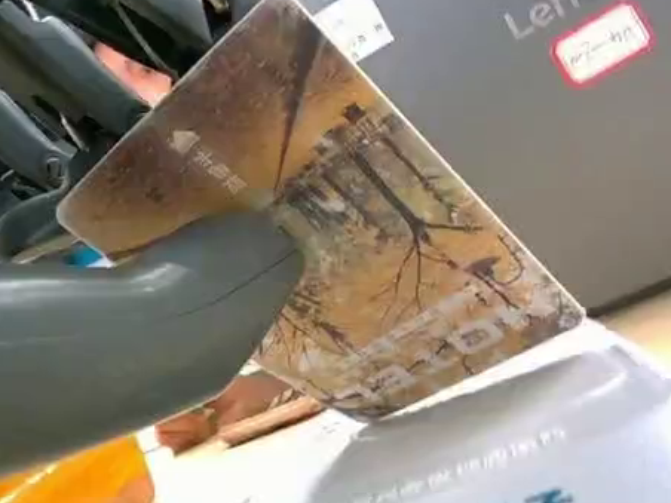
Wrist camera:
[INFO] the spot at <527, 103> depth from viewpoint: 29 cm
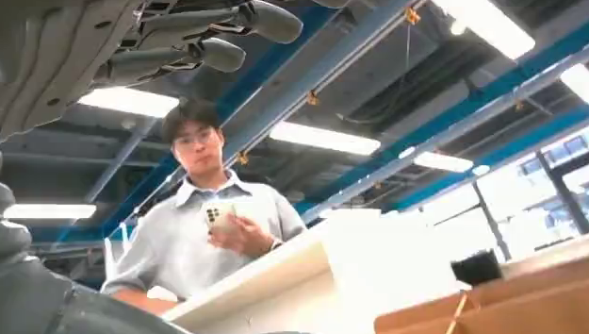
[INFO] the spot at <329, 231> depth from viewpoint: 45 cm
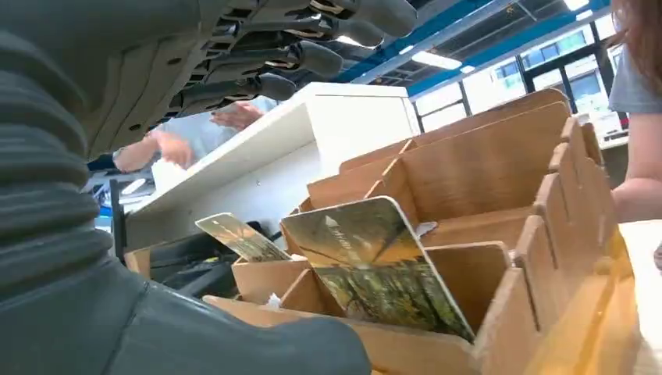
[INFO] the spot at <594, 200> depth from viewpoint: 16 cm
